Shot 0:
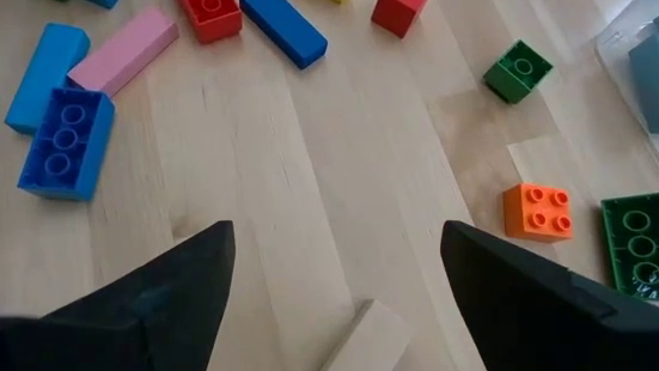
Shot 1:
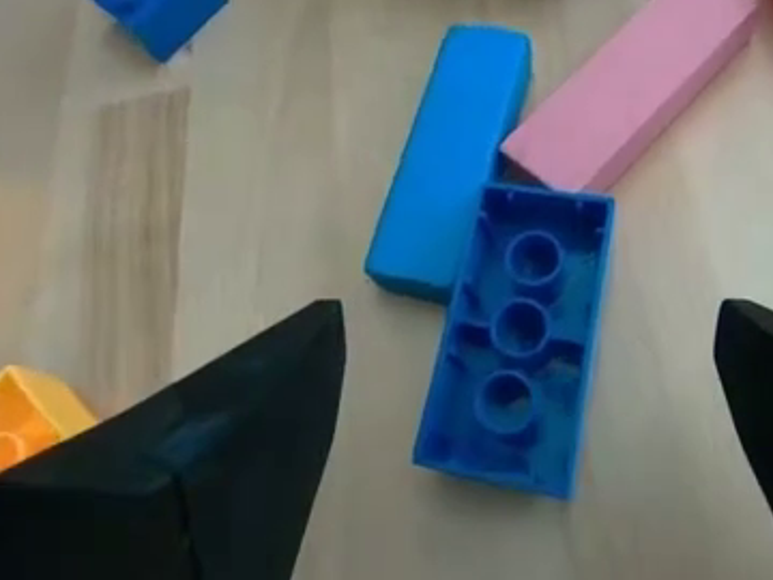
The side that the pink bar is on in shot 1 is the right.
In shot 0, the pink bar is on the left.
